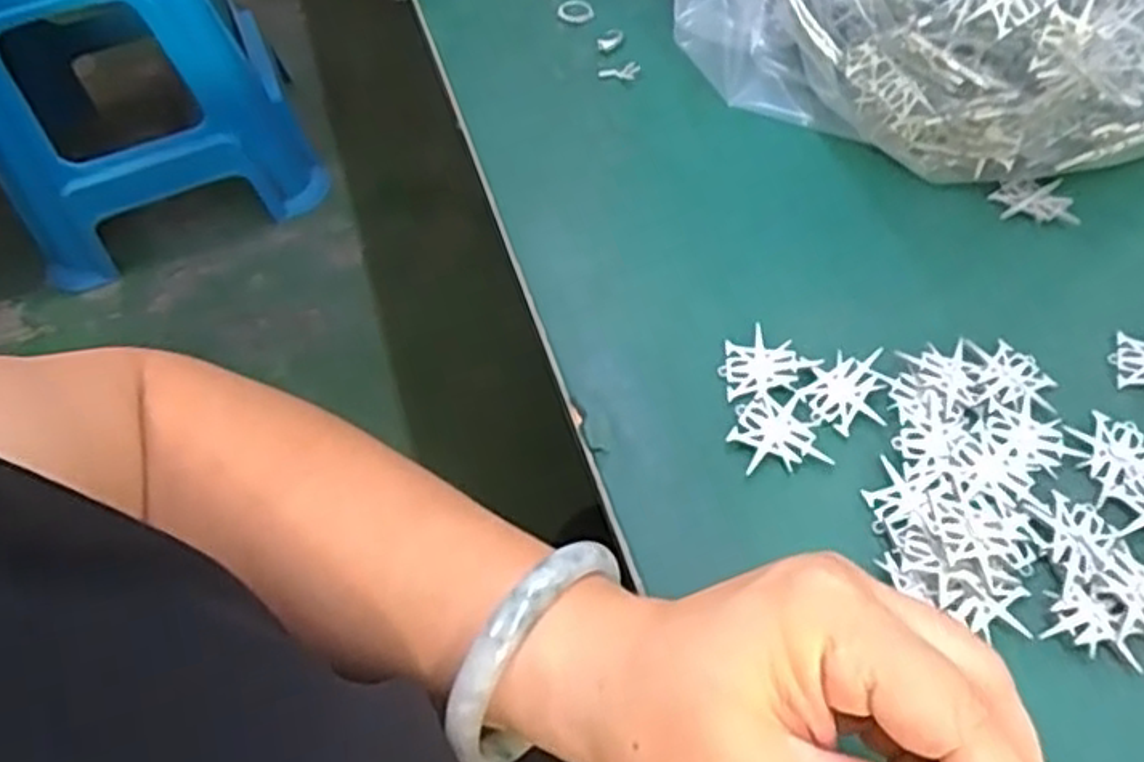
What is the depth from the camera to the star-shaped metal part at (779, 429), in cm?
35.4
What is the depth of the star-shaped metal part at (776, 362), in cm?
37.5
